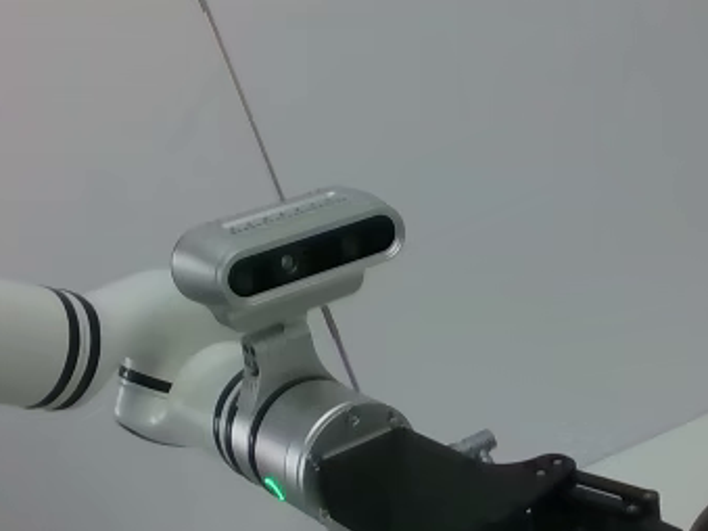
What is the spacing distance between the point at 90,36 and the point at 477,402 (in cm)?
36.2

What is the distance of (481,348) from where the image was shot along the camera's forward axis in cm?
90.9

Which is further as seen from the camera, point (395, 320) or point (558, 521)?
point (395, 320)

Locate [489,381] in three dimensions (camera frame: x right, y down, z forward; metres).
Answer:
(0.099, 0.084, 0.912)

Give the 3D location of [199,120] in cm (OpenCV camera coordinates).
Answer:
(-10.2, -9.5, 85.7)

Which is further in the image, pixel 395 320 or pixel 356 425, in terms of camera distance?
pixel 395 320

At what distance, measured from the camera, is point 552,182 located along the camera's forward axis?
910mm

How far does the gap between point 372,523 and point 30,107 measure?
1.528 ft

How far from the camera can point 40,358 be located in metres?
0.565

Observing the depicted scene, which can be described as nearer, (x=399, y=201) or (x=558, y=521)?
(x=558, y=521)

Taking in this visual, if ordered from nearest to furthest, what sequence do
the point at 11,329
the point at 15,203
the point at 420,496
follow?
the point at 420,496 → the point at 11,329 → the point at 15,203

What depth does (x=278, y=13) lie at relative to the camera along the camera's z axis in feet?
2.829

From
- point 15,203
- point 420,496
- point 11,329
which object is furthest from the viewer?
point 15,203

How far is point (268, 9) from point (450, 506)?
481 millimetres

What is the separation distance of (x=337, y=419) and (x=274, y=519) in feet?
1.287

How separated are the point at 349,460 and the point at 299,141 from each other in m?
0.412

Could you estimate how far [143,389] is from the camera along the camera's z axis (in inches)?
23.96

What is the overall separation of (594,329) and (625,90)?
0.569 ft

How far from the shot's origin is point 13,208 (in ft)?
2.749

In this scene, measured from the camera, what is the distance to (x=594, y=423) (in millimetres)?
929

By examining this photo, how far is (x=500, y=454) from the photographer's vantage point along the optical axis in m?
0.918

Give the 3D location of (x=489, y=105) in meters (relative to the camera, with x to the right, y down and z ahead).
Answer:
(0.096, -0.112, 0.896)

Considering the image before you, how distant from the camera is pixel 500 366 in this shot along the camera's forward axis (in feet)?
2.995
